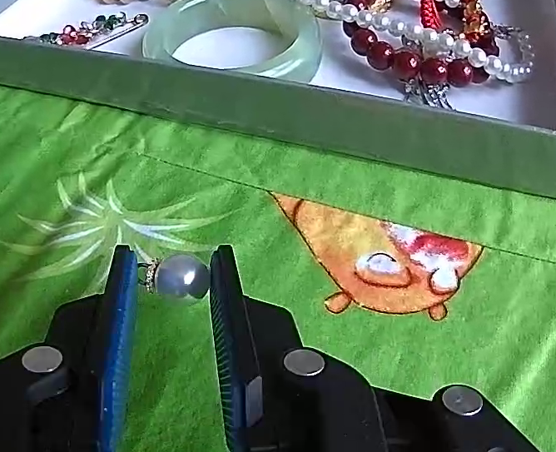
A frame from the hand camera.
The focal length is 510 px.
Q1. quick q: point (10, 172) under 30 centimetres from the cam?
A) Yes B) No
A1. A)

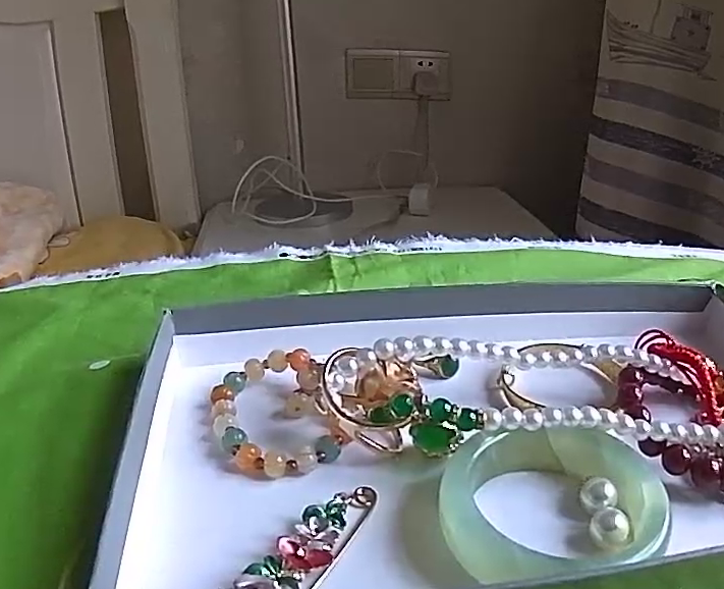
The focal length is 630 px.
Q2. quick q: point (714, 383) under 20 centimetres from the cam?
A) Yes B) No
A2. B)

